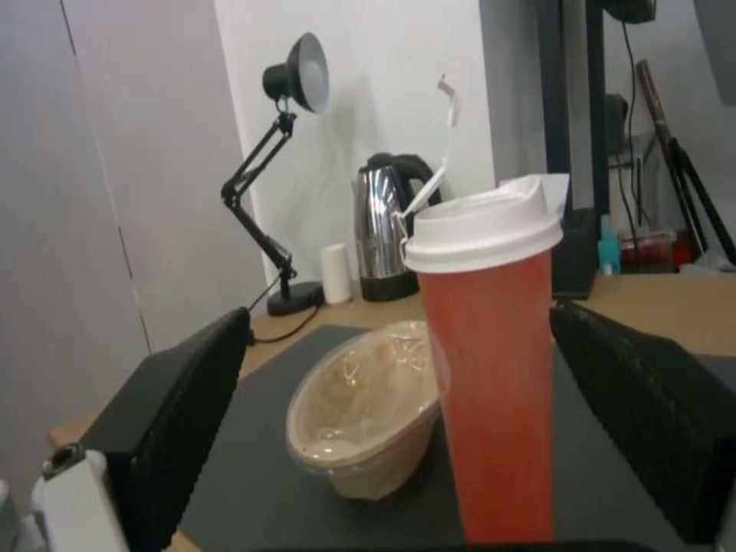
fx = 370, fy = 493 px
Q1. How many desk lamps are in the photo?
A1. Just one lamp.

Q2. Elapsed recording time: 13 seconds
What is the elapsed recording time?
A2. The elapsed recording time is 13 seconds.

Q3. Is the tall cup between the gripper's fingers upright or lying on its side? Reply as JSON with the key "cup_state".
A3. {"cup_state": "upright"}

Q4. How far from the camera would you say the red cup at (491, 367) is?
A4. Approx. 194 millimeters

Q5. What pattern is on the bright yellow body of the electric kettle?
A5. The kettle's body isn't yellow; it is shiny silver metal.

